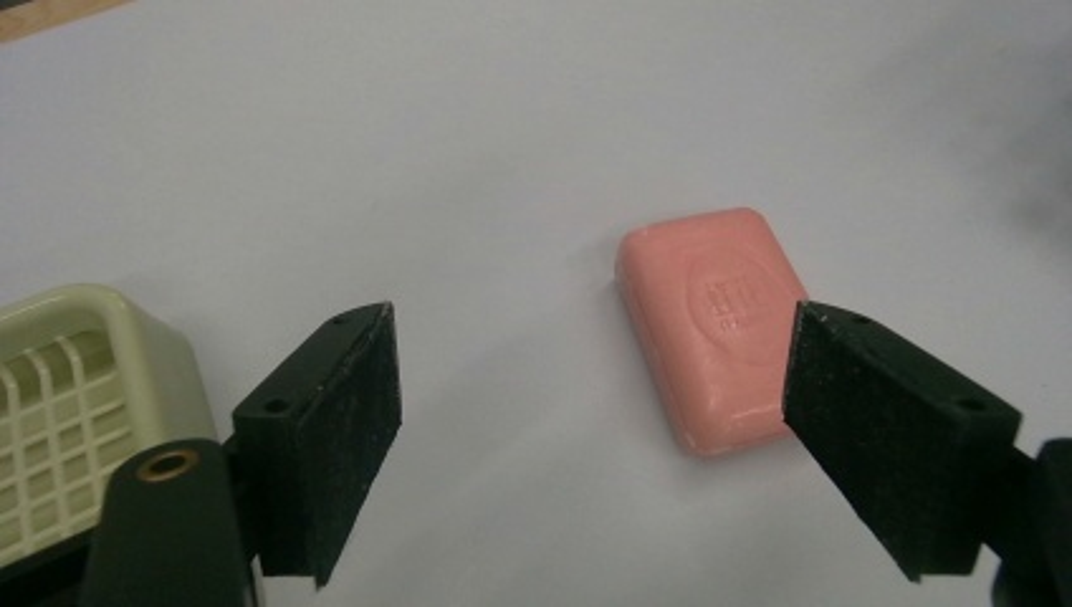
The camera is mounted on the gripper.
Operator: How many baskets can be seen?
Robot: Just one.
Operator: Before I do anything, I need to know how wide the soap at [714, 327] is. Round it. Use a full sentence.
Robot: Edge to edge, the soap at [714, 327] spans 5 cm.
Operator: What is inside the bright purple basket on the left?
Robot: The basket is pale green, not purple.
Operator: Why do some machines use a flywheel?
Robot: A flywheel stores rotational energy and helps keep the machine's speed steady.
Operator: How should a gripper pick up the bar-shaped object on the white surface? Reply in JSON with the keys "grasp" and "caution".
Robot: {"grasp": "Center the jaws over the bar and close them on two opposite sides", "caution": "Use gentle, steady pressure, as the smooth surface may slip"}
